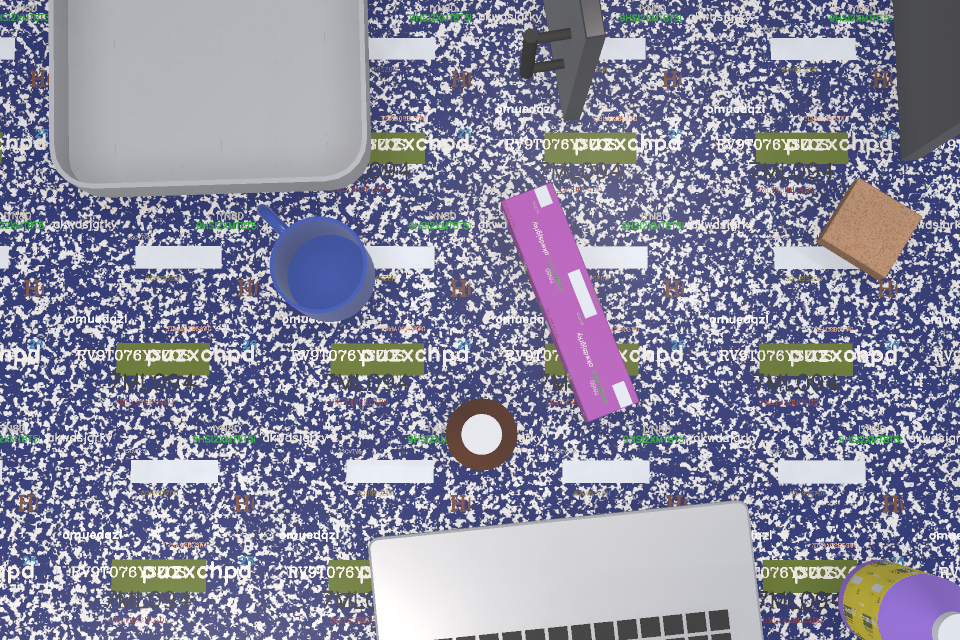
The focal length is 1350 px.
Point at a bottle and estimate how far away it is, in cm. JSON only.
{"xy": [481, 434], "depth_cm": 99.6}
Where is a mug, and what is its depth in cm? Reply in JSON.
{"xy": [320, 266], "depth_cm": 114.1}
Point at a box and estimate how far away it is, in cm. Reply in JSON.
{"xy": [869, 229], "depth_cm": 112.5}
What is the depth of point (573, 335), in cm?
110.1
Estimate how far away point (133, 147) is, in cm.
115.0
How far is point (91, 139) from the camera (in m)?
1.151
